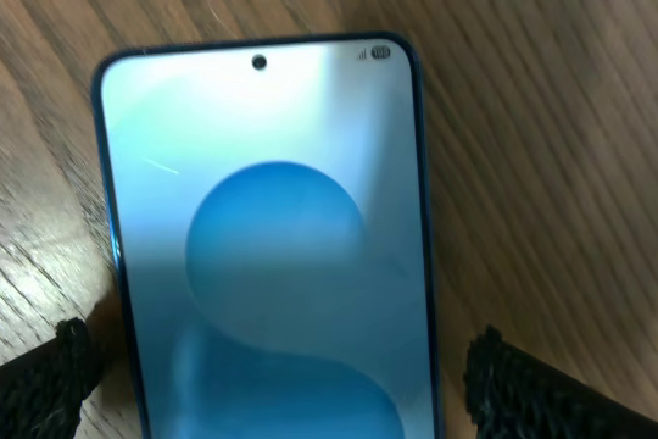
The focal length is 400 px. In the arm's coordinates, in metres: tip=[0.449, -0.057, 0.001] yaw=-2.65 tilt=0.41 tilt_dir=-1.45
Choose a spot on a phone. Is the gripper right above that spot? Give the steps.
Phone: pixel (260, 133)
Spot straight below the gripper: (276, 357)
Gap right in the image ≈ -0.004 m
Gap up in the image ≈ 0.054 m
Image right, in the arm's axes = (cos(yaw), sin(yaw)) = (cos(-2.65), sin(-2.65)) = (-0.882, -0.472)
Image up, in the arm's axes = (-sin(yaw), cos(yaw)) = (0.472, -0.882)
Move = gap right × image right + gap up × image up = -0.004 × (-0.882, -0.472) + 0.054 × (0.472, -0.882) = (0.029, -0.046) m
Target = tip + move = (0.449, -0.057) + (0.029, -0.046) = (0.478, -0.103) m
Distance to move = √(0.029² + (-0.046)²) = 0.054 m
Lined up (within 0.02 m)? 0.054 ≥ 0.02, so no
